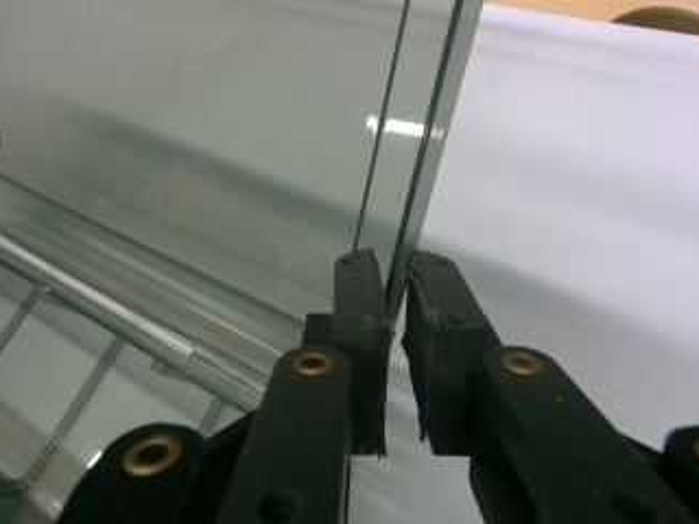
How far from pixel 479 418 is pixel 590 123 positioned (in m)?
0.134

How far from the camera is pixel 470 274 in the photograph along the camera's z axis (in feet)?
0.511

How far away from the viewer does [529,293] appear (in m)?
0.149

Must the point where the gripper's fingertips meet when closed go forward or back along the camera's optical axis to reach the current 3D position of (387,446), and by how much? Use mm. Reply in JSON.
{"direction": "forward", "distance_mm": 29}

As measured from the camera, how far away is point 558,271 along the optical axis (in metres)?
0.150

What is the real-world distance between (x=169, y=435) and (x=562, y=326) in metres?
0.121

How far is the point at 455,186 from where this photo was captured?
0.169m

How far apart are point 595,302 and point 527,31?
11.2 cm

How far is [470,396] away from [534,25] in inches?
6.64

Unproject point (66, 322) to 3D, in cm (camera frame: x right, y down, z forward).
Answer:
(-10.9, 2.3, 18.3)

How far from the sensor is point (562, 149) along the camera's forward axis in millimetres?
164

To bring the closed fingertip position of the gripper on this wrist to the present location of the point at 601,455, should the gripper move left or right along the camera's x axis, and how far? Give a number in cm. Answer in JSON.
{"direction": "right", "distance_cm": 1.9}

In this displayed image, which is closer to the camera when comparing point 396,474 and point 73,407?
point 396,474

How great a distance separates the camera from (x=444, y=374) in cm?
7.6

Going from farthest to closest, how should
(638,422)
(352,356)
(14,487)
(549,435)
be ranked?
(14,487), (638,422), (352,356), (549,435)

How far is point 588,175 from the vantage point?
15.9 centimetres

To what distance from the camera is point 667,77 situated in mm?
165

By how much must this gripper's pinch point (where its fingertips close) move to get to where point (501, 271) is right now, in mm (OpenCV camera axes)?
(40, -3, 41)

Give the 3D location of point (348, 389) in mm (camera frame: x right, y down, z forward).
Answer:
(0, 17, 65)

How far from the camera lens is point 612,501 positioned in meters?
0.047

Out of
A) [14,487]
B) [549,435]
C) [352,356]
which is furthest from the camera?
[14,487]

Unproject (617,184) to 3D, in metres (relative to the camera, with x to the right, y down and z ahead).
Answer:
(0.088, -0.026, 0.155)

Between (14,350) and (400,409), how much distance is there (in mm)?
151

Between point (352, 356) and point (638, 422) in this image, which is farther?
point (638, 422)

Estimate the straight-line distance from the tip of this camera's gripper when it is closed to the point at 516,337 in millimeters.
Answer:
56

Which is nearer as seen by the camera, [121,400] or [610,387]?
[610,387]

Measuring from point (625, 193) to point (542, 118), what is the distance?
0.039 m
